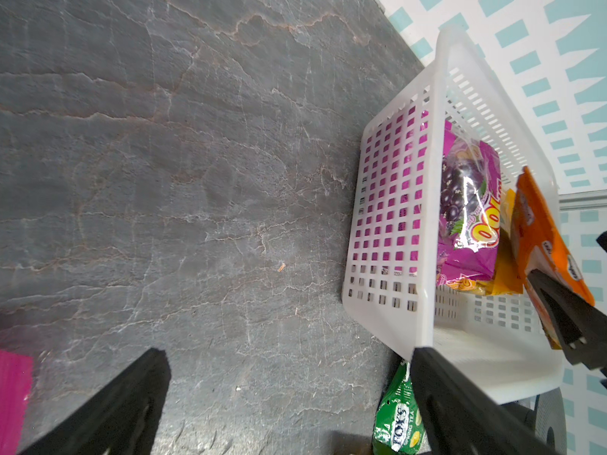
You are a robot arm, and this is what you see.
What forward advance puts the fingertips level with the purple candy bag at pixel <470, 163>? Tell me briefly. -> The purple candy bag at pixel <470, 163>: 7.1 inches.
Along the tool's pointing axis, how far past the tip is the green candy bag at pixel <400, 432>? Tell me briefly. -> Around 3.4 inches forward.
how much left or right till im lined up with the purple candy bag at pixel <470, 163>
Tell me briefly. -> Something like 7.0 inches right.
How far am I from the white basket at pixel <485, 332>, measured at the fingertips? Tell me briefly. -> roughly 16.3 inches
Gripper needs to go left or right to reach the green candy bag at pixel <400, 432>? Tell me briefly. -> Right, I think.
